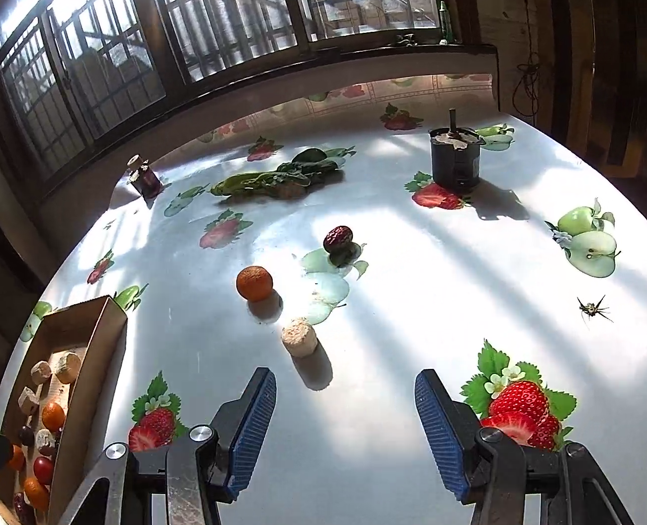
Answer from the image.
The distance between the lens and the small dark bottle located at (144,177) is 0.584m.
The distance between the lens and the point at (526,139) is 0.349m.
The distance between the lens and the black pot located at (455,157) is 0.296m.
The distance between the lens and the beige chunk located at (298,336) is 0.201m.
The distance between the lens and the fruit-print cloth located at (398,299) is 0.229m.
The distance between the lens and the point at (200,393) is 0.209m.
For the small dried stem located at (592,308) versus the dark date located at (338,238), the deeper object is the dark date.
